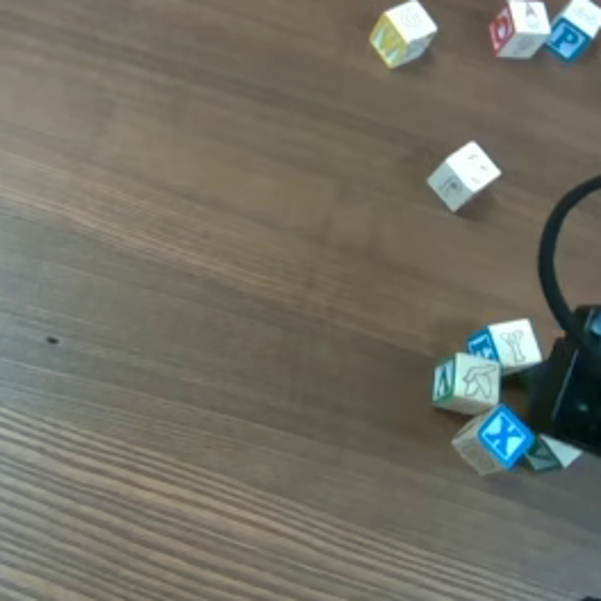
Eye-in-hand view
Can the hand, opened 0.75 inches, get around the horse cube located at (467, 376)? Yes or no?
No

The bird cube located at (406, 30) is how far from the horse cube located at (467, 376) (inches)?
10.1

